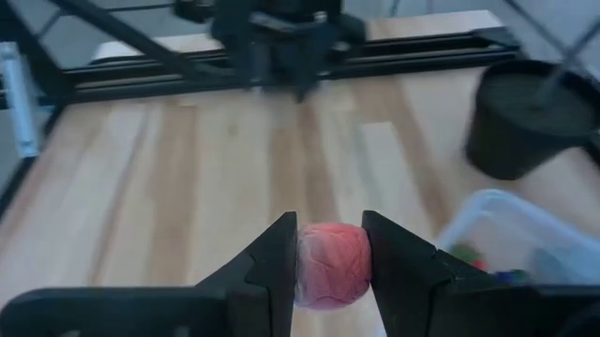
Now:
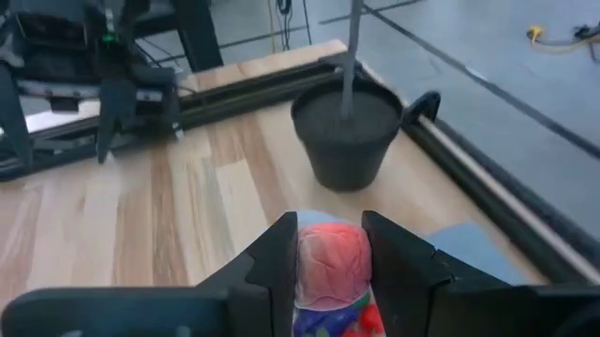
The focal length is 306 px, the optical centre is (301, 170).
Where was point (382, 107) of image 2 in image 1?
[576, 99]
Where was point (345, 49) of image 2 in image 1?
[497, 24]
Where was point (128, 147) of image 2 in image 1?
[275, 85]
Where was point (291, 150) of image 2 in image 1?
[438, 122]
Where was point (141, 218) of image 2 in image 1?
[290, 156]
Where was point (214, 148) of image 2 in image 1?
[358, 104]
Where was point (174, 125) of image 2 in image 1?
[322, 73]
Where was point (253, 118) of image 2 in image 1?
[398, 82]
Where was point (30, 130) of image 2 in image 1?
[180, 51]
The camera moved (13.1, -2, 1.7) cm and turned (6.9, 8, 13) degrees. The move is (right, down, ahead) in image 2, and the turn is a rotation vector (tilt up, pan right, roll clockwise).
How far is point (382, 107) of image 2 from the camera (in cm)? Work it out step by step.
Match in image 1: (576, 99)
Lens distortion: small
Without the rotation = (576, 99) rotated by (-6.9, -8, -13) degrees = (486, 94)
Parallax in x = 486 − 382 = 104 px
Pixels from centre = 486 − 301 = 185 px
Depth = (focal length × move right − pixels from centre × move ahead) / parallax = (306 × 13.1 − 185 × 1.7) / 104 = (4008.6 − 314.5) / 104 = 3694.1 / 104 = 35.5 cm
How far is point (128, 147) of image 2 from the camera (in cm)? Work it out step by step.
Match in image 1: (275, 85)
Lens distortion: small
Without the rotation = (275, 85) rotated by (-6.9, -8, -13) degrees = (218, 134)
Parallax in x = 218 − 128 = 90 px
Pixels from centre = 218 − 301 = -83 px
Depth = (focal length × move right − pixels from centre × move ahead) / parallax = (306 × 13.1 − (-83) × 1.7) / 90 = (4008.6 − (-141.1)) / 90 = 4149.7 / 90 = 46.1 cm
